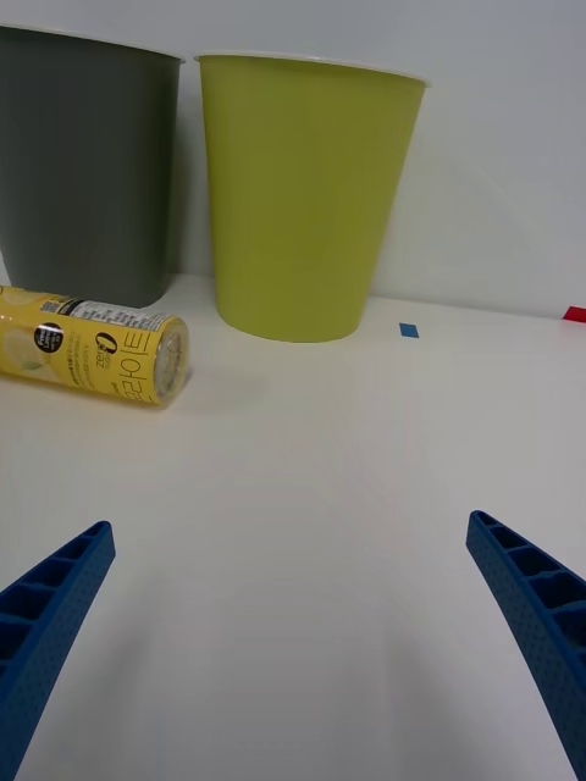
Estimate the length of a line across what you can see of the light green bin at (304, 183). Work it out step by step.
Physical size ≈ 22.6 cm
Edges: (276, 338), (313, 59)
Apparent size = sqrt((313 - 276)^2 + (338 - 59)^2) = 281 px
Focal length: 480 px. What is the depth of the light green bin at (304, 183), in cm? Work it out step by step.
Distance from the camera = focal length * physical size / apparent size = 480 * 22.6 / 281 = 38.6 cm
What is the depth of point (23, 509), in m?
0.250
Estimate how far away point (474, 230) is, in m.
0.567
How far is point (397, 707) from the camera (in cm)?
18.4
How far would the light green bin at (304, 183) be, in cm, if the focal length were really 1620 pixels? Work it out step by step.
Distance from the camera = focal length * physical size / apparent size = 1620 * 22.6 / 281 = 130.3 cm
